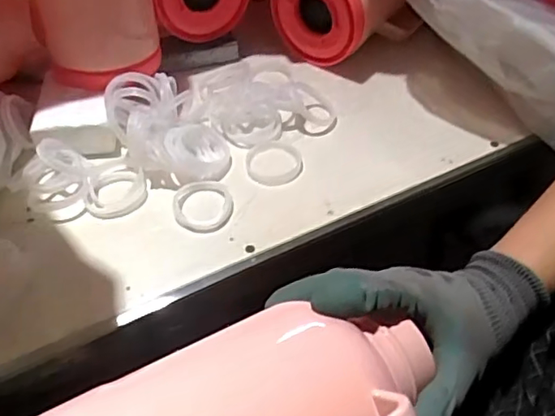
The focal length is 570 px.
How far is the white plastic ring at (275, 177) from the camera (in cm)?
68.2
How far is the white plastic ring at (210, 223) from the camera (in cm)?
63.6
